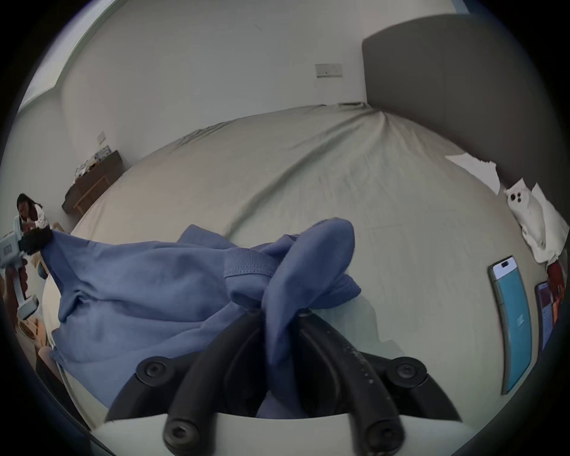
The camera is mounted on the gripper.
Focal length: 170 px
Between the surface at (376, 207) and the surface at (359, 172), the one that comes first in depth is the surface at (376, 207).
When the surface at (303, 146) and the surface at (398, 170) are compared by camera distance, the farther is the surface at (303, 146).
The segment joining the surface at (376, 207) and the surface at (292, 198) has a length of 4.3 inches.
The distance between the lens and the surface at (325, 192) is 8.6 inches.
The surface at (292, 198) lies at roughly 8.7 inches from the camera.
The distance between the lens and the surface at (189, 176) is 14.3 inches.
